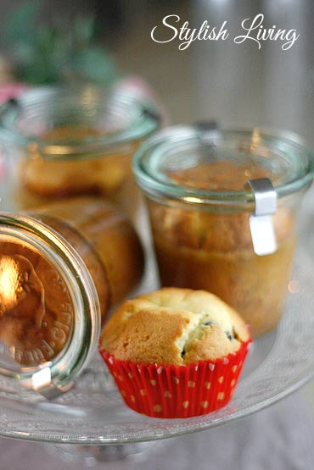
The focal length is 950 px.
The muffin top or the silver clamp on jar at pixel (x=263, y=217): which one's larger?
muffin top
How wide does the hand have to open to take the muffin in millimetres?
70
To grasp the silver clamp on jar at pixel (x=263, y=217), what opening width is needed in millimetres?
13
